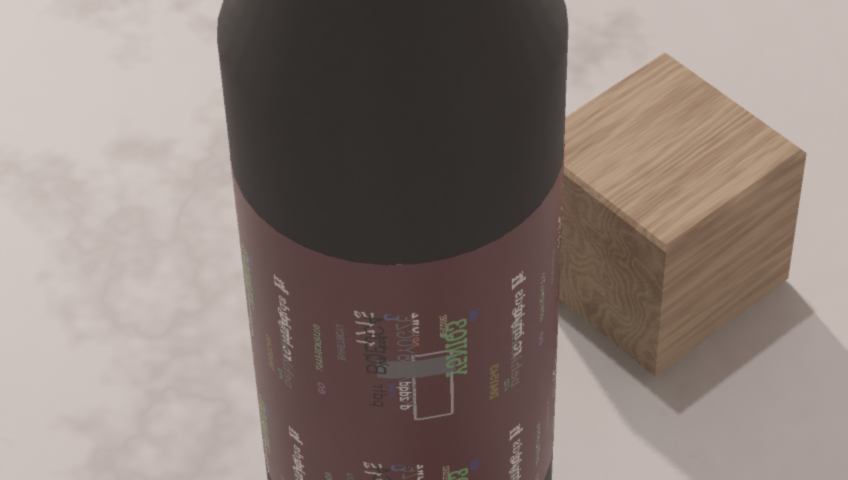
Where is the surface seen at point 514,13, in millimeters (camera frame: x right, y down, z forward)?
(19, -47, 479)

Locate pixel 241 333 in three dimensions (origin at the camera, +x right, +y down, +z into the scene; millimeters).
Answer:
(-54, 28, 688)

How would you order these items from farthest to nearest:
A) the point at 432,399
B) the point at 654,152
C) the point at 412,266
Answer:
1. the point at 654,152
2. the point at 432,399
3. the point at 412,266

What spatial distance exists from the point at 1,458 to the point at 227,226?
4.17 inches

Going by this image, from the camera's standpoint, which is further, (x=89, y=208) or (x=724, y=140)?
(x=89, y=208)

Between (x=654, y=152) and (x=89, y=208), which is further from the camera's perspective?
(x=89, y=208)

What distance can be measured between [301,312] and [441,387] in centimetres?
3.8

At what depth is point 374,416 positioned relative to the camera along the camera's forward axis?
0.545m

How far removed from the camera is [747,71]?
0.759 metres

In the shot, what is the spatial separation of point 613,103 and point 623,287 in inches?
2.11

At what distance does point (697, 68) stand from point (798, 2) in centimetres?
4.8

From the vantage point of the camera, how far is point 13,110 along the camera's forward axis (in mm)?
753

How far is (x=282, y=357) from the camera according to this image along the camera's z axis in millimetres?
547

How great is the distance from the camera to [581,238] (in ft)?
2.180

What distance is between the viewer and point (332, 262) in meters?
0.508

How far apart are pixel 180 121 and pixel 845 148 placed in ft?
0.694

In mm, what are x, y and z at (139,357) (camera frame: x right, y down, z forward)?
(-83, 34, 683)

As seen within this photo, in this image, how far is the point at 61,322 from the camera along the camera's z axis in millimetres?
692

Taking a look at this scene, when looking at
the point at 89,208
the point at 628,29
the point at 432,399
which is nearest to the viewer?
the point at 432,399

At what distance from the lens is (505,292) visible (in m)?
0.524

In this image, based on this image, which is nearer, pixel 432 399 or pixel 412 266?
pixel 412 266

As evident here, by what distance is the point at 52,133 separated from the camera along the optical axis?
0.746 meters

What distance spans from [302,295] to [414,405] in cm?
4.1
